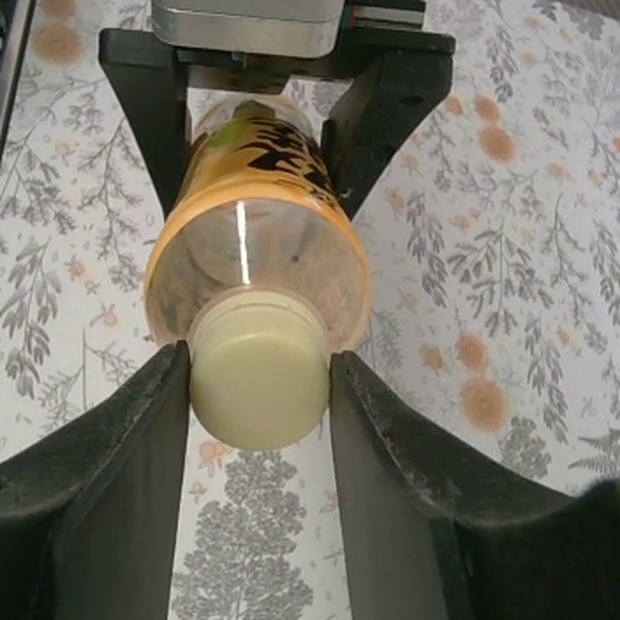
Operator: I'd like the distance from the camera to the pale yellow cap @ [259, 365]. Give it in millimetres. Answer in JSON.
Robot: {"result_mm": 140}
